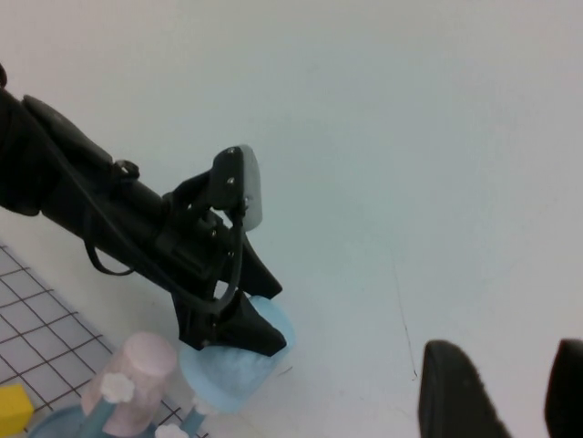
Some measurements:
Prompt: I need to know which is nearer the camera, the surface at <114, 33> or the surface at <470, 249>.
Response: the surface at <470, 249>

Prompt: I need to know which is nearer the camera, the surface at <520, 134> or the surface at <460, 401>.
Response: the surface at <460, 401>

Prompt: Tell me the distance between the camera and the surface at <342, 261>. Report lengths in cm. A rough figure will do. Spell it out.
Response: forty-eight centimetres

Prompt: What distance is the surface at <344, 236> from the camera at (cm)? A rough figure will do. Spell it out.
Response: forty-eight centimetres

Prompt: Please tell me the depth of the surface at <467, 176> as seen from the camera. Report lengths in cm. A rough figure will do. Spell it out.
Response: forty-two centimetres

Prompt: If you measured straight from the surface at <344, 236> to the surface at <520, 134> with a ruler, what would you get (cm)? A rough figure will do. Spell it out.
Response: sixteen centimetres

Prompt: What is the true 3D distance from the surface at <467, 176> to the surface at <342, 261> (cm)? A rough figure will do. Spell it out.
Response: thirteen centimetres

